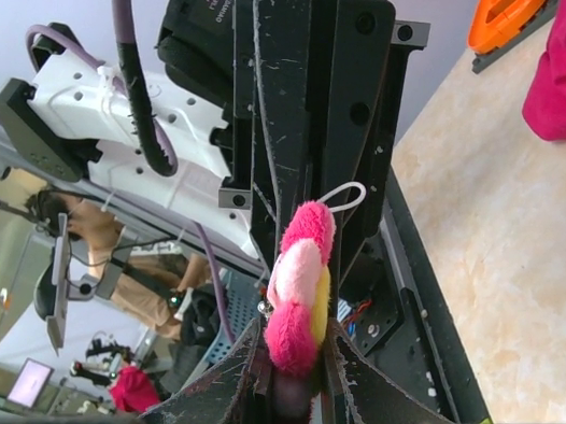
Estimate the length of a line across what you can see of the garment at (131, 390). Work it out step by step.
True size ≈ 24.1 cm
Edges: (114, 401), (150, 380)
Size in pixels = √((150 − 114)² + (401 − 380)²) = 42 px
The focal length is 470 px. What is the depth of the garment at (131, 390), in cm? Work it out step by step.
Depth = focal length × true size / size in pixels = 470 × 24.1 / 42 = 269.7 cm
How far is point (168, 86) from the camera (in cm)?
34.8
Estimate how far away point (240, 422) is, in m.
0.069
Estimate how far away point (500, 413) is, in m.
0.321
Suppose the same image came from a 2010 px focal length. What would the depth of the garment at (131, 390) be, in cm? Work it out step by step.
Depth = focal length × true size / size in pixels = 2010 × 24.1 / 42 = 1153.4 cm
